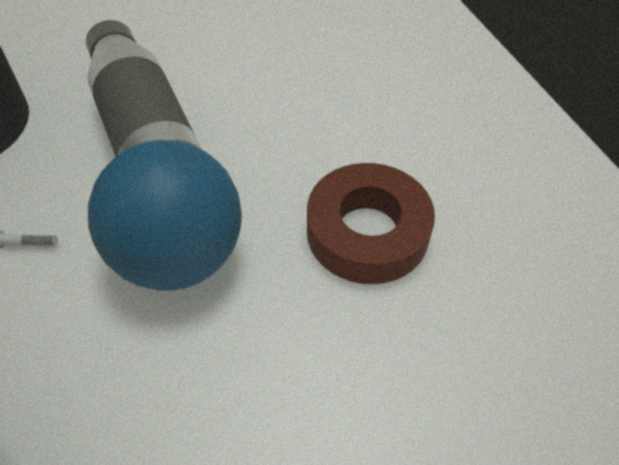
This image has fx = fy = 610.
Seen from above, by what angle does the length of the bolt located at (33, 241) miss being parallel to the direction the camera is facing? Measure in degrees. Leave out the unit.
89

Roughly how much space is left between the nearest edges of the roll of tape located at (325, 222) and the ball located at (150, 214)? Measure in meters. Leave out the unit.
0.034

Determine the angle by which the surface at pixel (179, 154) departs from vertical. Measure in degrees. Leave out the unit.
67

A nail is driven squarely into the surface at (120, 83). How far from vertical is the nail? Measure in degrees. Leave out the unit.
16

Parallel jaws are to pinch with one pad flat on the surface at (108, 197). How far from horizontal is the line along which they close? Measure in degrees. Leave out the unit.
53

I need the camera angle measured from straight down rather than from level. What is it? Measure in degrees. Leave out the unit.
36

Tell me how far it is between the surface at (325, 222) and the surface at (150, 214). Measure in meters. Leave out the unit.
0.092

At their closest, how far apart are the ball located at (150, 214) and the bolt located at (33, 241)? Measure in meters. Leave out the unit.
0.035

